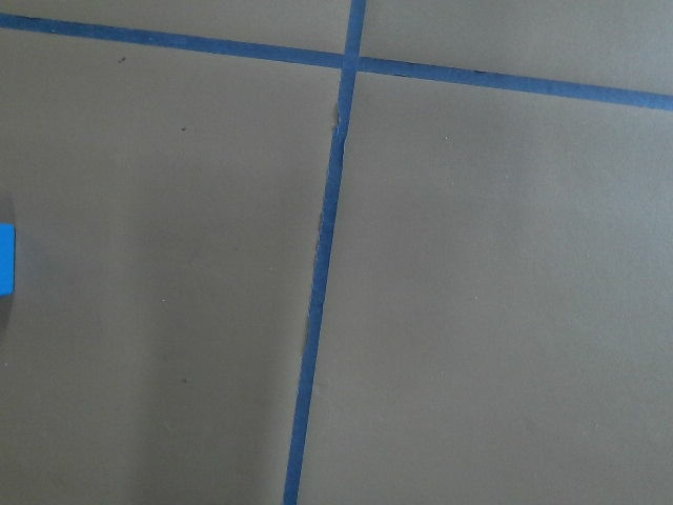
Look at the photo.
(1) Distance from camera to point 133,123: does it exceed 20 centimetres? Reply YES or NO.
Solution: YES.
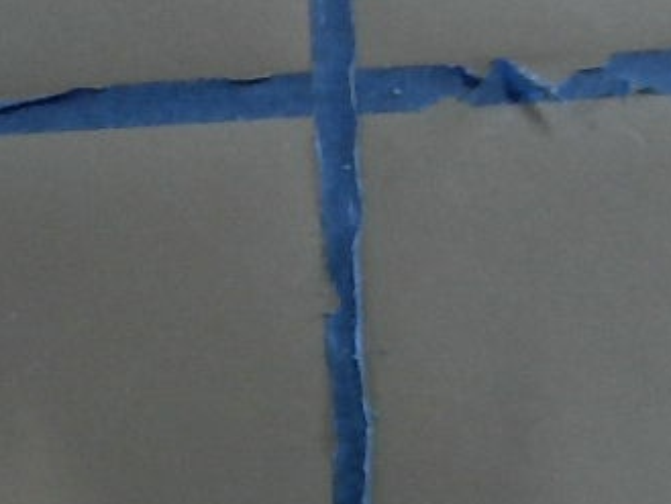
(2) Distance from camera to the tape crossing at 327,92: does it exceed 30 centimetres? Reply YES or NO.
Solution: NO.
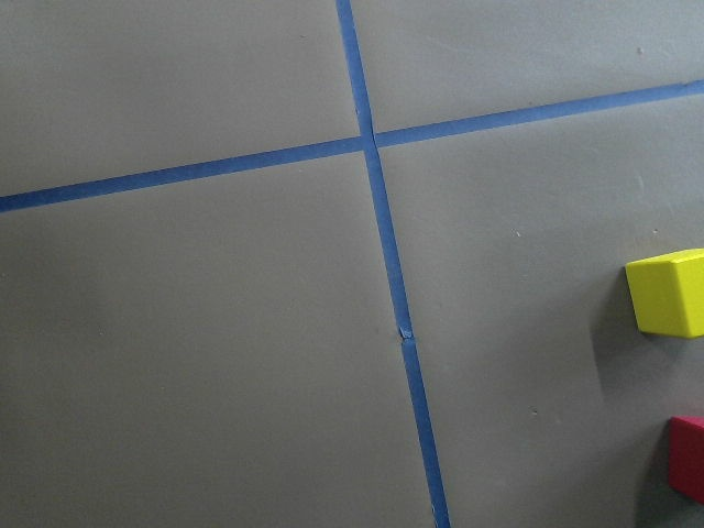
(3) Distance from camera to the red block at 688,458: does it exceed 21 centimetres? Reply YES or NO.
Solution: YES.
